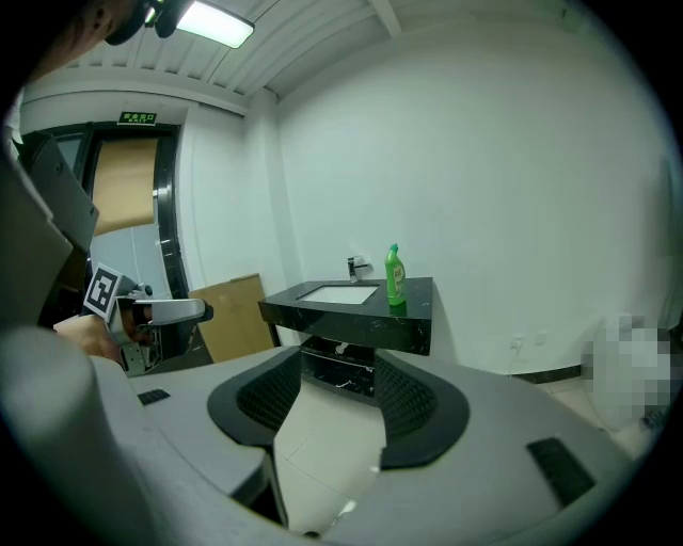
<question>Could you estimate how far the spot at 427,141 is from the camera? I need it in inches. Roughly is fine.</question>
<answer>about 27in</answer>
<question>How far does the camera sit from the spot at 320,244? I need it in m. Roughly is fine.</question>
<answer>about 1.22m</answer>
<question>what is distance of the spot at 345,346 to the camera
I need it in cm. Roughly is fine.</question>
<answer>about 108cm</answer>
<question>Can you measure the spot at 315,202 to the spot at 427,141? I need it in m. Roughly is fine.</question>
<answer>about 0.85m</answer>
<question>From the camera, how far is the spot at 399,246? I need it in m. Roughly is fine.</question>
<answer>about 0.93m</answer>
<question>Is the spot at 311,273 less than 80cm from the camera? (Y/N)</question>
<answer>N</answer>
